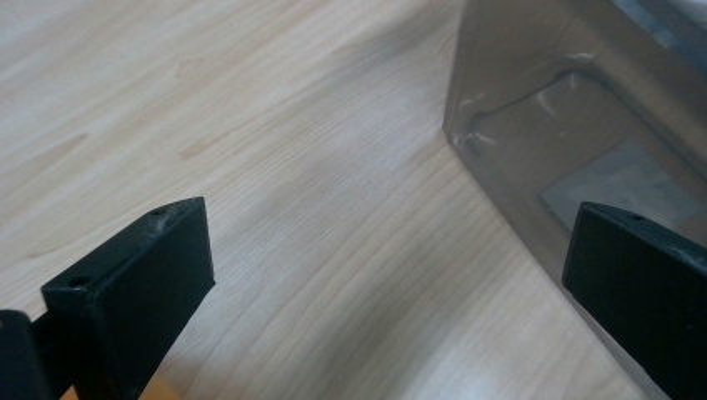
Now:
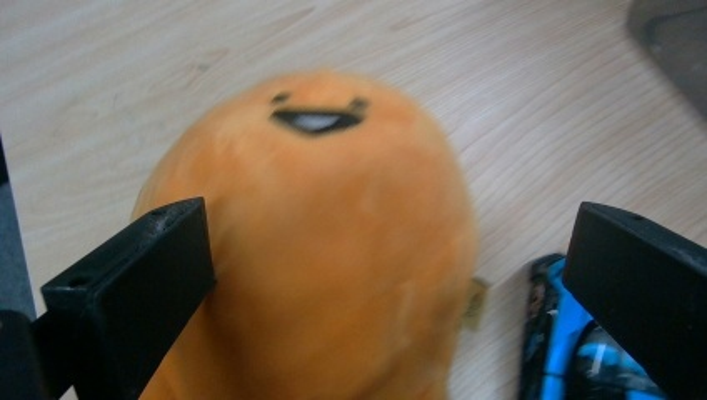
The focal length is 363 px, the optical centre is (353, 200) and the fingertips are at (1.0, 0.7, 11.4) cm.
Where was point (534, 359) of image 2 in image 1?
out of view
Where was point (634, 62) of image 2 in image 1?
[457, 172]
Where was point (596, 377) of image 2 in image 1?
out of view
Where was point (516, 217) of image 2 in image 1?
out of view
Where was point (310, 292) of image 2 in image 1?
out of view
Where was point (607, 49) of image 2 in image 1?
[428, 159]
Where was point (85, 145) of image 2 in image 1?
out of view
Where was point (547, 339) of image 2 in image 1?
out of view
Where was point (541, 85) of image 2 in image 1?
[357, 217]
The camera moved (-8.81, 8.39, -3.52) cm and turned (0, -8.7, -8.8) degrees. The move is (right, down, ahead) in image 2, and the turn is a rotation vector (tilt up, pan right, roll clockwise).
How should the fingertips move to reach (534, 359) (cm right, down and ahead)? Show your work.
Match in image 1: out of view, so can't triangulate
Estimated depth ≈ 15.3 cm
Right of the camera = (x − centre x) × depth / focal length = (534 − 353) × 15.3 / 363 = 7.6 cm
Down from the camera = (y − centre y) × depth / focal length = (359 − 200) × 15.3 / 363 = 6.7 cm
Offset = (right, down, depth) − fingertips = (7.6, 6.7, 15.3) − (1.0, 0.7, 11.4) = (6.6, 6.0, 3.9) cm
Would closing now pinch that exact spot? no
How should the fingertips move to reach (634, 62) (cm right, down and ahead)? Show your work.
Match in image 1: (457, 172)
Lens distortion: small
Without the rotation = (457, 172) rotated by (0, 8.7, 8.8) degrees = (523, 192)
Disparity in y = 192 − 62 = 130 px
Pixels from centre = 192 − 200 = -8 px
Depth = (focal length × move down − pixels from centre × move ahead) / disparity = (363 × 8.39 − (-8) × (-3.52)) / 130 = (3045.57 − 28.16) / 130 = 3017.41 / 130 = 23.2 cm
Right of the camera ≈ 18.2 cm
Down from the camera ≈ -8.9 cm
Offset = (right, down, depth) − fingertips = (18.2, -8.9, 23.2) − (1.0, 0.7, 11.4) = (17.2, -9.6, 11.8) cm
Would closing now pinch that exact spot? no
